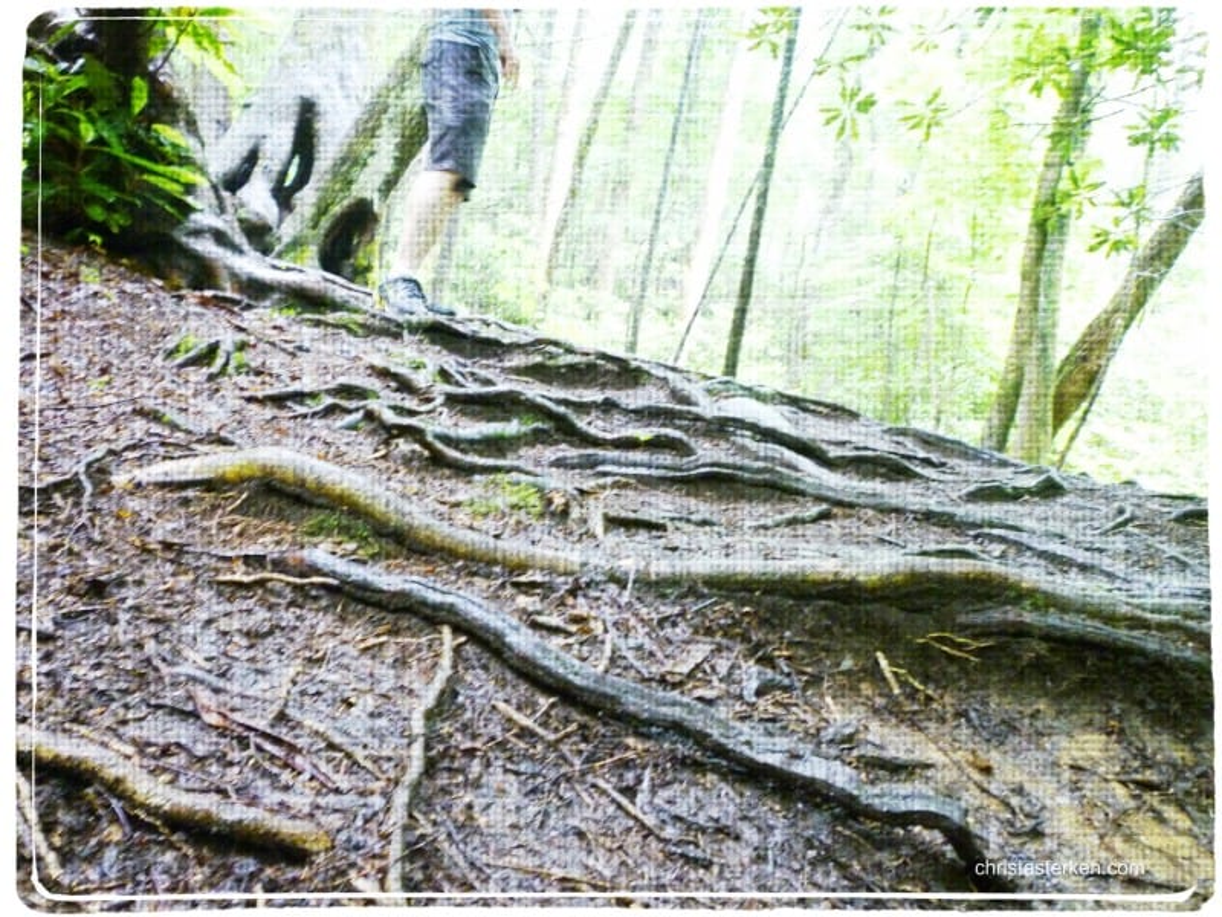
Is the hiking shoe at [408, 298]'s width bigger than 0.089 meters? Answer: Yes
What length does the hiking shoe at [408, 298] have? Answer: I'd put the hiking shoe at [408, 298] at 0.26 meters.
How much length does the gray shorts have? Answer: Roughly 0.48 meters.
